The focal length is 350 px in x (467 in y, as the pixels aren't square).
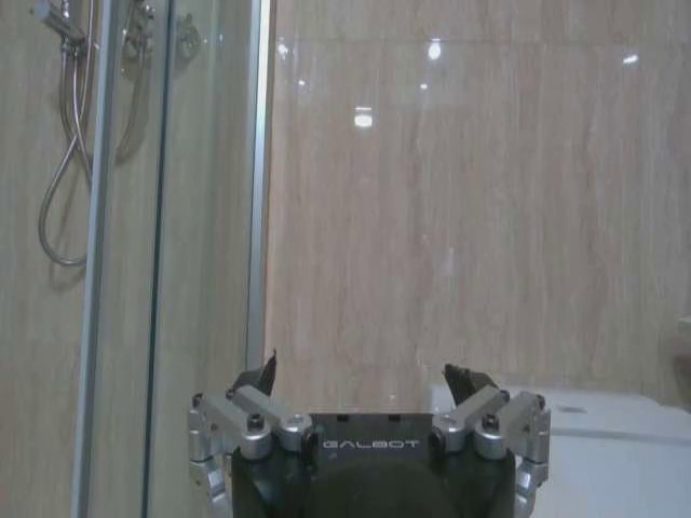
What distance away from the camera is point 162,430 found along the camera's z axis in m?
0.476

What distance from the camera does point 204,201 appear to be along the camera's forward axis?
57.4 centimetres

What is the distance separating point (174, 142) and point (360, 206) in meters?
0.439

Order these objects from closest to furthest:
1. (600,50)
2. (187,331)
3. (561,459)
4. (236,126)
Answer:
(561,459)
(187,331)
(236,126)
(600,50)

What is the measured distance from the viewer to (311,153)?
0.837m

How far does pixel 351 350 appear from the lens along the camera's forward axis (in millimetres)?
781

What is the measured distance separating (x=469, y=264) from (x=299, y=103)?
496 mm

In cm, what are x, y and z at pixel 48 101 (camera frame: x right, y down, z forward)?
(-76.2, -30.7, 89.1)

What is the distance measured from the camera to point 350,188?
82.6cm

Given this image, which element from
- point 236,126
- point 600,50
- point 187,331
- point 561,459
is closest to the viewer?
point 561,459

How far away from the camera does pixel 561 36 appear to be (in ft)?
2.777

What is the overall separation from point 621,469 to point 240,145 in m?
0.754

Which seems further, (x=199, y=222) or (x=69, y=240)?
(x=69, y=240)

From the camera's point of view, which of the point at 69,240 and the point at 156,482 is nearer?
the point at 156,482

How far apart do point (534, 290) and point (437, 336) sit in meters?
0.238

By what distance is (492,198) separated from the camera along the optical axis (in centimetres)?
81.8

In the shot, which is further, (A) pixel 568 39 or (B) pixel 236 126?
(A) pixel 568 39

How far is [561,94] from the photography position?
83.6cm

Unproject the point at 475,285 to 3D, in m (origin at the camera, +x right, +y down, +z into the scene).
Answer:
(0.294, 0.039, 0.800)

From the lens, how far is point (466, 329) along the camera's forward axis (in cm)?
79.1

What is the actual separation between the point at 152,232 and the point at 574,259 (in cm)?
84.6

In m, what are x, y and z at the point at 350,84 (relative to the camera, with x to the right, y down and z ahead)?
(0.007, -0.325, 0.853)

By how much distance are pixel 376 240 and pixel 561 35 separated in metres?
0.595
